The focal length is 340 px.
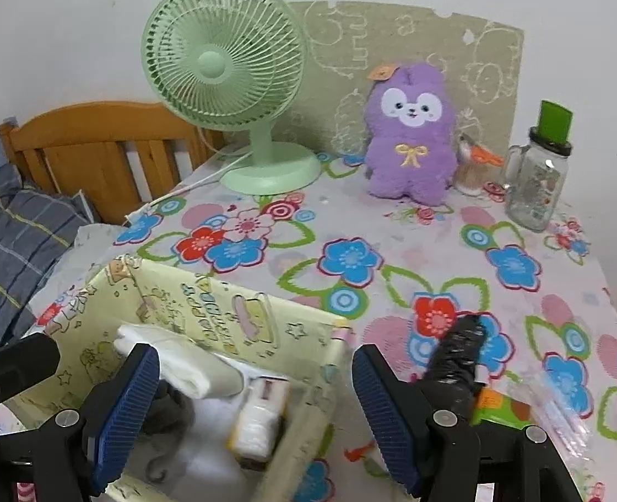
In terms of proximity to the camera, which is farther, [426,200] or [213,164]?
[213,164]

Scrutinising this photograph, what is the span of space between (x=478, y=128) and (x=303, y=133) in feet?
1.079

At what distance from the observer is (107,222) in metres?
0.929

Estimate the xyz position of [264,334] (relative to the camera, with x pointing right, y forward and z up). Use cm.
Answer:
(-3.0, 23.3, -5.9)

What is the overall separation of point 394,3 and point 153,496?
2.110 ft

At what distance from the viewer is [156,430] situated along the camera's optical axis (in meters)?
0.204

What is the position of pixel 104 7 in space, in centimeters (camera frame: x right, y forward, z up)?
(-42.8, 51.8, 56.4)

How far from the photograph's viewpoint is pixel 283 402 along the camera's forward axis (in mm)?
179

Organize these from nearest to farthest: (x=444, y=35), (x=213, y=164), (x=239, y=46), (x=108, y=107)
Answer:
(x=239, y=46) < (x=444, y=35) < (x=213, y=164) < (x=108, y=107)

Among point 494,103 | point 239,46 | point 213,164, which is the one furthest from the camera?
point 213,164

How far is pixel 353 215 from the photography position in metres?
0.464

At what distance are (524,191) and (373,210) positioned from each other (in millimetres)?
236

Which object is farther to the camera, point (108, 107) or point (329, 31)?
point (108, 107)

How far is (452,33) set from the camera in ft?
1.412

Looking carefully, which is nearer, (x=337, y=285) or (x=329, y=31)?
(x=337, y=285)

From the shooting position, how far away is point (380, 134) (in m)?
0.476

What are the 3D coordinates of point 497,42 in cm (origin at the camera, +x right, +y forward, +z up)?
(32.2, 41.1, 33.2)

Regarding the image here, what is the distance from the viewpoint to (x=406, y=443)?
0.247 ft

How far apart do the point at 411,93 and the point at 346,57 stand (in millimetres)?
140

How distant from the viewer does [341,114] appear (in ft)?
1.916

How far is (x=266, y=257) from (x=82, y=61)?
0.743 metres

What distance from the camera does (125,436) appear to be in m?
0.074

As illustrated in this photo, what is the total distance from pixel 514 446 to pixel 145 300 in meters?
0.289
